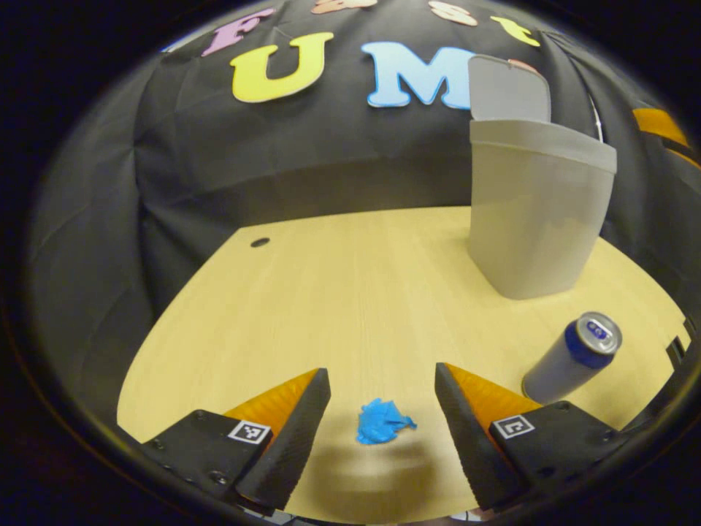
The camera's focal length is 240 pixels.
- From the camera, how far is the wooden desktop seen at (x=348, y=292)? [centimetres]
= 38.7
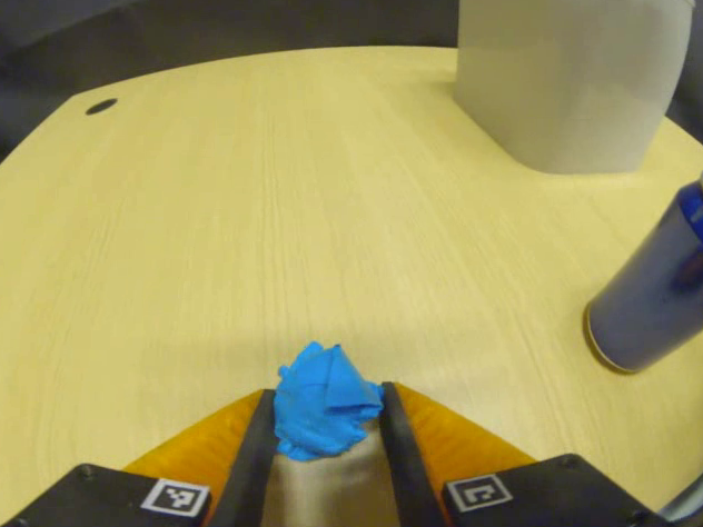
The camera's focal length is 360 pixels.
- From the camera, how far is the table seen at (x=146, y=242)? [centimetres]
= 22.9
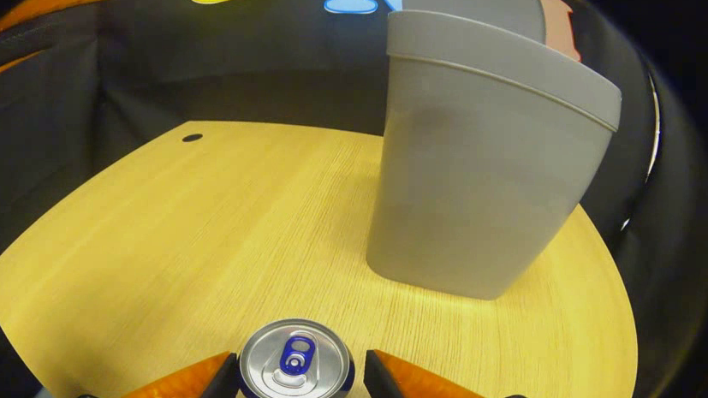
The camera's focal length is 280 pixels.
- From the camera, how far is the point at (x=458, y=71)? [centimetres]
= 15.7
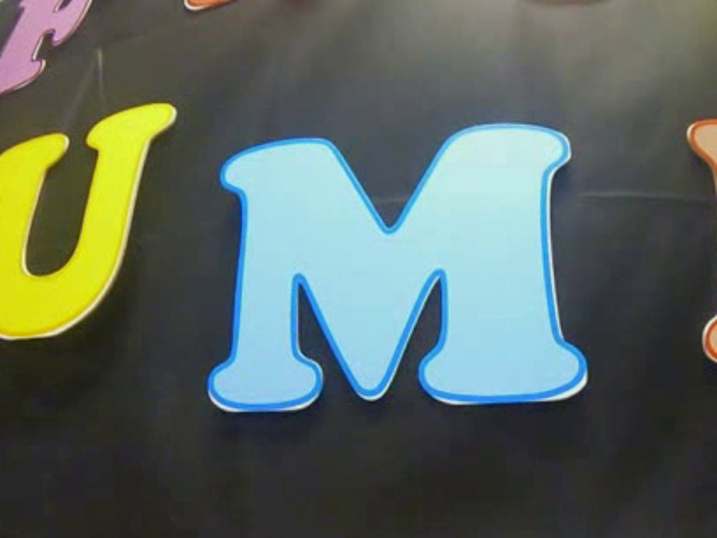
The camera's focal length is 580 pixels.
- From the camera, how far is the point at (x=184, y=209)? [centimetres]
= 57.7
